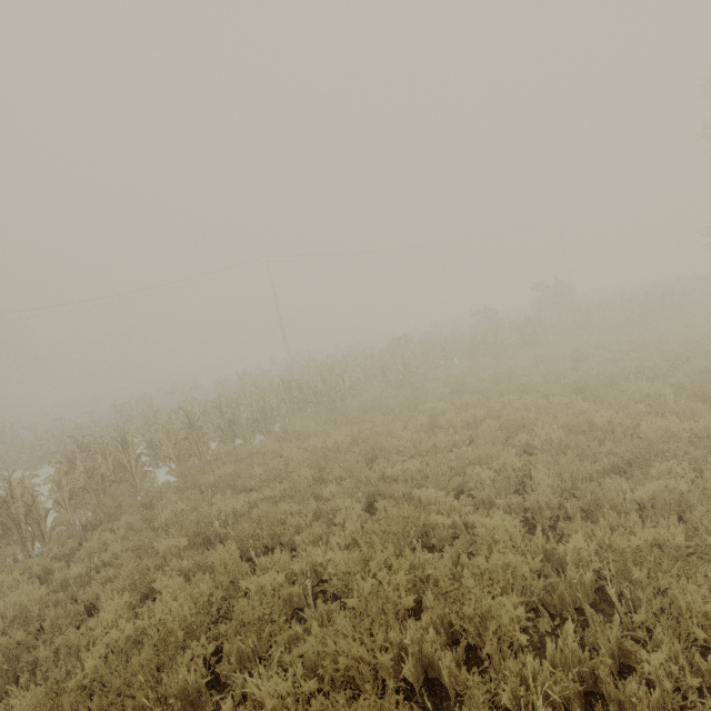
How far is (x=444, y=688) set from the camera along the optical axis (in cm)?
309

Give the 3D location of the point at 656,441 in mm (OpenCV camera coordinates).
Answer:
(4491, 1287, 5312)

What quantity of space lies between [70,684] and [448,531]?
171 inches

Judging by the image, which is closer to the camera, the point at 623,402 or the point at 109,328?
the point at 623,402

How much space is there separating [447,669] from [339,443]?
6.03m

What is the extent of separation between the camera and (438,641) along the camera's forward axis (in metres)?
3.23

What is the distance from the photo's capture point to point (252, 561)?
5.51 meters

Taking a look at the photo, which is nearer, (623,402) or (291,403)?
(623,402)

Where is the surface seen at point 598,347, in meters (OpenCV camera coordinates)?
(9.55, -0.33, 13.98)

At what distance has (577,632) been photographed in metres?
3.27

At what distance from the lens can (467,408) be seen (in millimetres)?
10125

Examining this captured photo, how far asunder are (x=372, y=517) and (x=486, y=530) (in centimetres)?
196

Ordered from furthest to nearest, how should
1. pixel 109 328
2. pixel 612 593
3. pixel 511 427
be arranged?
pixel 109 328, pixel 511 427, pixel 612 593

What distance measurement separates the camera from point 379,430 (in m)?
9.46

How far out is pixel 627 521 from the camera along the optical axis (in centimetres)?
420

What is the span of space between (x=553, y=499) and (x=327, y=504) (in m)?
3.47

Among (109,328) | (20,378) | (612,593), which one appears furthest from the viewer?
(109,328)

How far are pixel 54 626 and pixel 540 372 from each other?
12.5 metres

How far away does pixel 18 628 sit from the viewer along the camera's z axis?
15.1 feet

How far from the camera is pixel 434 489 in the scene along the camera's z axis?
604 centimetres

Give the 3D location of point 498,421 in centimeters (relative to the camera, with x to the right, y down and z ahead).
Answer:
(340, 157, 846)

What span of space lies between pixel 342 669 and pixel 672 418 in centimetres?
616

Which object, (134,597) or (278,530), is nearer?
(134,597)
